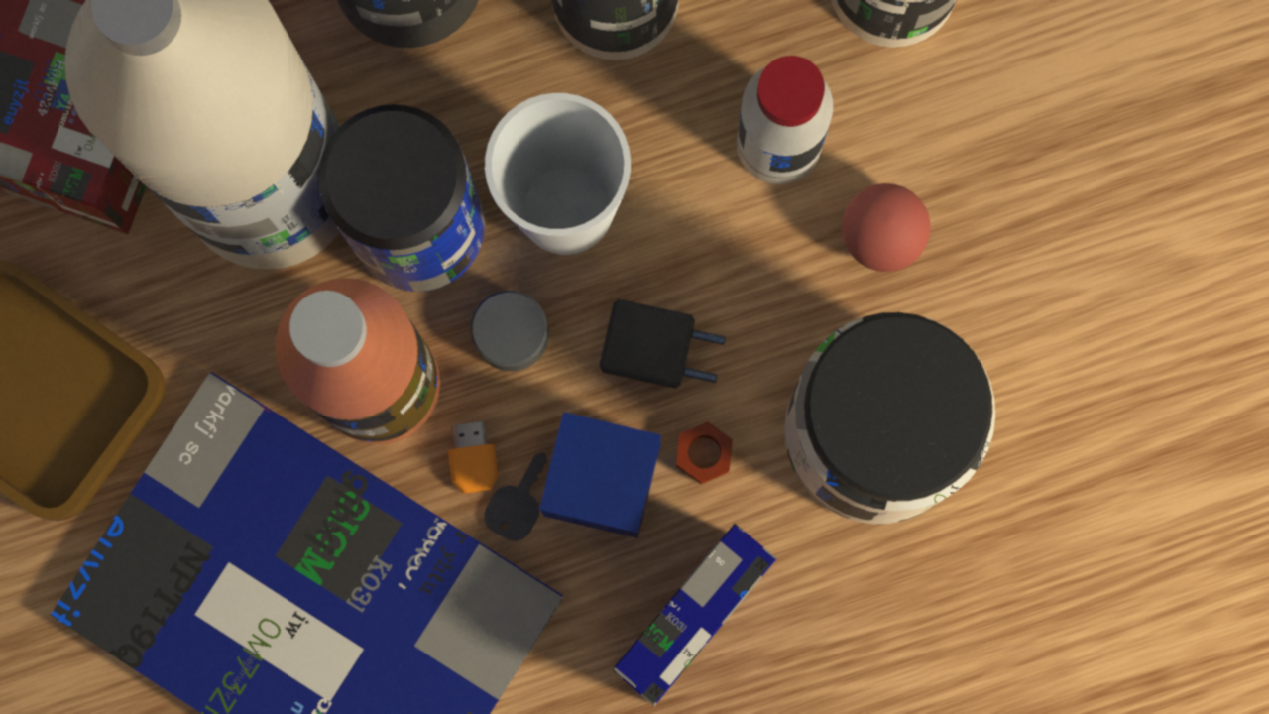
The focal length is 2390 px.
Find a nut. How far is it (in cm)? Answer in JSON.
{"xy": [710, 434], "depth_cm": 114.9}
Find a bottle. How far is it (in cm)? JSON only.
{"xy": [358, 361], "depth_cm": 100.4}
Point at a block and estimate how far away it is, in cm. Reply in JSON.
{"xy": [600, 475], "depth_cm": 111.3}
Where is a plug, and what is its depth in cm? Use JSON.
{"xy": [651, 344], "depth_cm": 115.5}
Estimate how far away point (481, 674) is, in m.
1.136
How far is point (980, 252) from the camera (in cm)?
117.4
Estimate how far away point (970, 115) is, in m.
1.183
